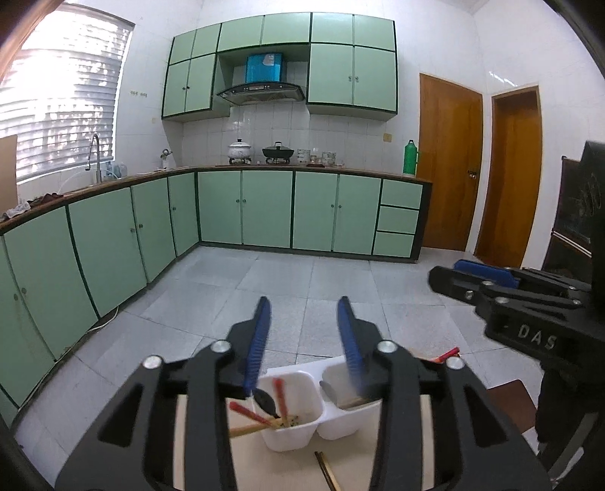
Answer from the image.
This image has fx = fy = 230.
<question>Work out how far the point at column 350, row 277 is from the camera's viewpoint. Report lengths in meters.</question>
<answer>1.76</answer>
<question>Could you estimate how far the point at column 131, row 183 is from the camera, in meters?</question>
<answer>1.12</answer>
<question>The point at column 190, row 151 — depth, in meters?</question>
<answer>2.37</answer>
<question>Of the point at column 388, row 425 and the point at column 305, row 190, which one is farther from the camera?</question>
<answer>point at column 305, row 190</answer>
<question>So how far away from us is the point at column 196, row 210 in this picture, in meters?</question>
<answer>2.05</answer>
<question>How far from the camera would you say the point at column 458, row 195 is, in meters?</question>
<answer>2.23</answer>
<question>What's the 3D distance the point at column 305, row 190 to the point at column 196, row 210, in meters?</question>
<answer>1.07</answer>
